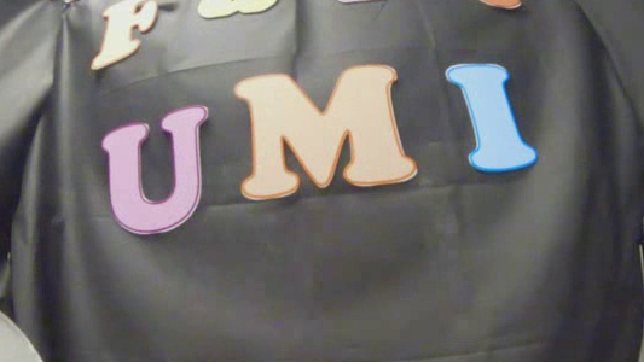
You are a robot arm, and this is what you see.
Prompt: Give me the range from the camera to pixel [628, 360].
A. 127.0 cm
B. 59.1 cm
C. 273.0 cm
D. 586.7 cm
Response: B.

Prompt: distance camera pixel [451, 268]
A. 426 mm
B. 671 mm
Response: B.

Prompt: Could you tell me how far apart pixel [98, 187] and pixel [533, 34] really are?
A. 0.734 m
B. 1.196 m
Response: B.

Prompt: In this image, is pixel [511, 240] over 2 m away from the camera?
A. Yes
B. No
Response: B.

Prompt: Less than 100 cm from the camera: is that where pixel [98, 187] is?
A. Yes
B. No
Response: A.

